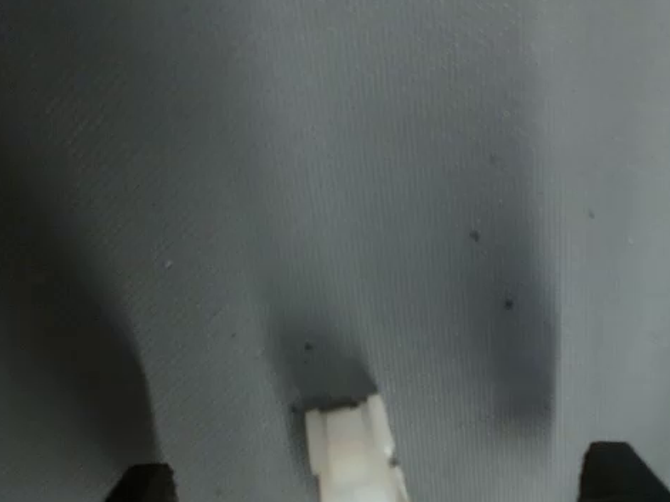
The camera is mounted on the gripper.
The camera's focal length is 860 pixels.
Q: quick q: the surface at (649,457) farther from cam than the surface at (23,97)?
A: Yep.
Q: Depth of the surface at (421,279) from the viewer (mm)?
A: 122 mm.
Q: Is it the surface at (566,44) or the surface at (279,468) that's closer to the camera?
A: The surface at (566,44).
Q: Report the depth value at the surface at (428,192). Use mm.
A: 117 mm.
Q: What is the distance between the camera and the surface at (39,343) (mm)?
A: 121 mm.
